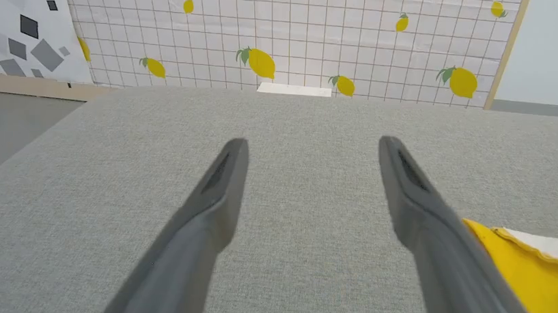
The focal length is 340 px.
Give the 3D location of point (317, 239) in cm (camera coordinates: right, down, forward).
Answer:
(3.0, 6.4, 26.5)

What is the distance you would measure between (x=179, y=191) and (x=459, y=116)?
0.369 m

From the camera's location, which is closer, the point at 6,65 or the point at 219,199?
the point at 219,199

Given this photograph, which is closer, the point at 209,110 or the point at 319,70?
the point at 209,110

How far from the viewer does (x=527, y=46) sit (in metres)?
0.971

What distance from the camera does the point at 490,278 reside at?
0.060 m

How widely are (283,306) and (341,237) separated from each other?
0.227 ft

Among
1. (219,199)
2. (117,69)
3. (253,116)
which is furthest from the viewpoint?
(117,69)

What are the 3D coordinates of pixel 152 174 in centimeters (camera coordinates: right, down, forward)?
(-12.2, 1.7, 33.1)

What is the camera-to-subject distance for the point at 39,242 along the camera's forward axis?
0.901 feet

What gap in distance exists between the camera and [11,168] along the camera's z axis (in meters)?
0.363

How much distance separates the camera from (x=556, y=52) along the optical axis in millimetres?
965

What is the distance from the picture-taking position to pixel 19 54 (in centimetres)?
111.1

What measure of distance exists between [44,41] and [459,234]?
1327 mm

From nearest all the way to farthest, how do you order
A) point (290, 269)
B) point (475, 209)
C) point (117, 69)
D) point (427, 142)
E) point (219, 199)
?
1. point (219, 199)
2. point (290, 269)
3. point (475, 209)
4. point (427, 142)
5. point (117, 69)

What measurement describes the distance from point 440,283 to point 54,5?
4.079 feet

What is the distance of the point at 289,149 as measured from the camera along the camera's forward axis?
0.356 metres

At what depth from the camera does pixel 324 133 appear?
15.15 inches

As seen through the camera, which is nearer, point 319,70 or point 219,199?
point 219,199

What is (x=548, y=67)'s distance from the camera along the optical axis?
39.30 inches

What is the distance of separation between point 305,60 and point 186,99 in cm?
56.1

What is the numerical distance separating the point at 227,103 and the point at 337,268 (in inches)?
10.98

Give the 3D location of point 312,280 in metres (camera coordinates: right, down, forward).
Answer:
(0.024, 0.087, 0.240)
